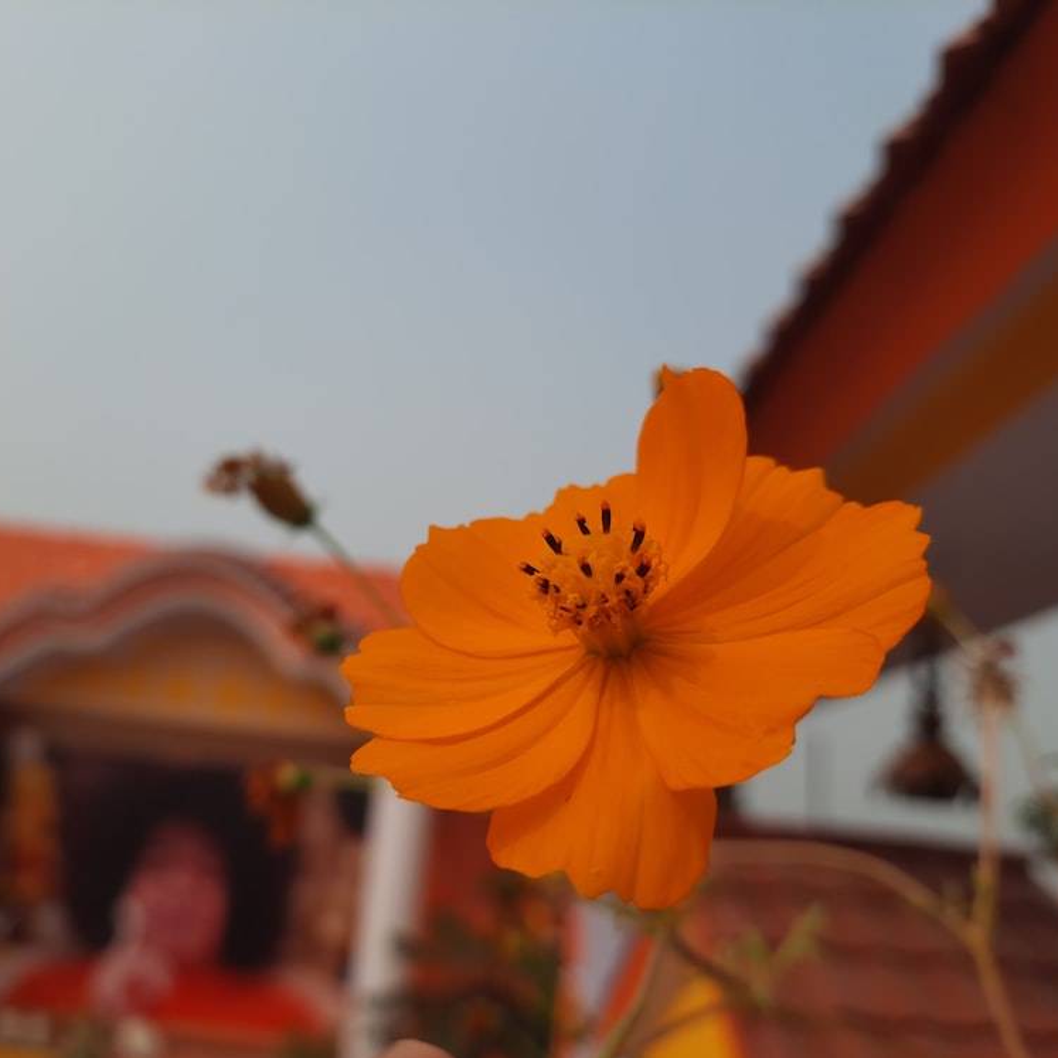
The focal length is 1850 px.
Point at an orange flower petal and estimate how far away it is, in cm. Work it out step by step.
Position in the image: (806, 570)
Edges: (653, 606), (925, 547)
Size in pixels = sqrt((925 - 653)^2 + (606 - 547)^2) = 278 px
Actual size ≈ 2.5 cm
Depth = focal length * actual size / size in pixels = 1850 * 2.5 / 278 = 16.6 cm
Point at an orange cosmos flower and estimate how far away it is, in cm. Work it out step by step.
Position in the image: (632, 650)
Edges: (398, 791), (895, 502)
Size in pixels = sqrt((895 - 398)^2 + (791 - 502)^2) = 575 px
Actual size ≈ 5.2 cm
Depth = focal length * actual size / size in pixels = 1850 * 5.2 / 575 = 16.7 cm
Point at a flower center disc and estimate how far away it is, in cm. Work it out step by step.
Position in the image: (598, 581)
Edges: (585, 646), (608, 503)
Size in pixels = sqrt((608 - 585)^2 + (646 - 503)^2) = 145 px
Actual size ≈ 1.4 cm
Depth = focal length * actual size / size in pixels = 1850 * 1.4 / 145 = 17.9 cm
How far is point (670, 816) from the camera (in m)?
0.16
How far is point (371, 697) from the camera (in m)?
0.17
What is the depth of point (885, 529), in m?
0.16
